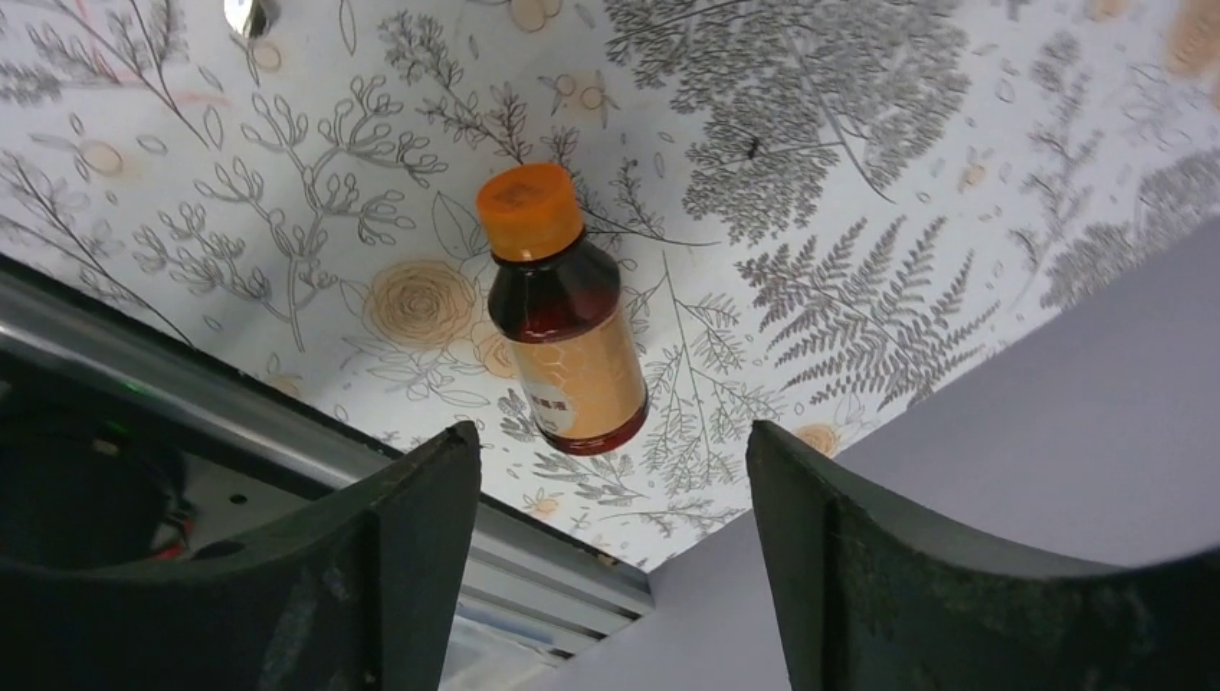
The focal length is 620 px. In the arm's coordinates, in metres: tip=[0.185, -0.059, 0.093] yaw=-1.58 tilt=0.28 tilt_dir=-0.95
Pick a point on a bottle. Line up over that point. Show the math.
Bottle: at (561, 323)
Where the gripper would land: (586, 342)
Error right in the image ~ -0.007 m
Error up in the image ~ 0.007 m
Image right, in the arm's axes = (cos(yaw), sin(yaw)) = (cos(-1.58), sin(-1.58)) = (-0.009, -1.000)
Image up, in the arm's axes = (-sin(yaw), cos(yaw)) = (1.000, -0.009)
Move = error right * image right + error up * image up = -0.007 * (-0.009, -1.000) + 0.007 * (1.000, -0.009) = (0.007, 0.007) m
New position = tip + move = (0.185, -0.059) + (0.007, 0.007) = (0.192, -0.052) m
Length of the move = sqrt(0.007**2 + 0.007**2) = 0.010 m
Lined up before the move (within 0.02 m)? 0.010 < 0.02, so yes
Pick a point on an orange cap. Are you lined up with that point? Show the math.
Orange cap: at (527, 205)
Where the gripper would land: (586, 342)
Error right in the image ~ -0.012 m
Error up in the image ~ 0.038 m
Image right, in the arm's axes = (cos(yaw), sin(yaw)) = (cos(-1.58), sin(-1.58)) = (-0.009, -1.000)
Image up, in the arm's axes = (-sin(yaw), cos(yaw)) = (1.000, -0.009)
Move = error right * image right + error up * image up = -0.012 * (-0.009, -1.000) + 0.038 * (1.000, -0.009) = (0.038, 0.012) m
New position = tip + move = (0.185, -0.059) + (0.038, 0.012) = (0.223, -0.047) m
Length of the move = sqrt(0.038**2 + 0.012**2) = 0.040 m
Lined up (within 0.02 m)? 0.040 >= 0.02, so no
